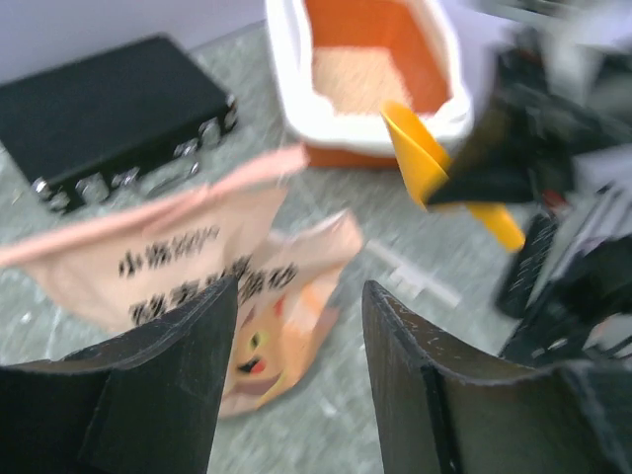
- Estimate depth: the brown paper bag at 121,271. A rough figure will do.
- About 238mm.
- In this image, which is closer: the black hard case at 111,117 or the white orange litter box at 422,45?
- The black hard case.
